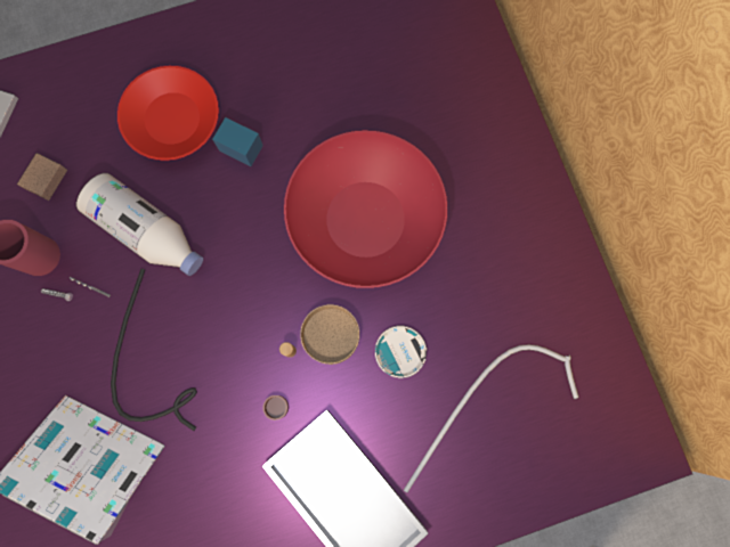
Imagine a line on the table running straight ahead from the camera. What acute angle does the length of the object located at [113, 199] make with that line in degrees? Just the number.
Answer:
54
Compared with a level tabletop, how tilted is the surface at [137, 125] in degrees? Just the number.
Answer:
33
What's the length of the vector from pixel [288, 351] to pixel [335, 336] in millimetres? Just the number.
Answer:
76
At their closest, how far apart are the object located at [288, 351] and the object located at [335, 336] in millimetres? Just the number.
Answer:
12
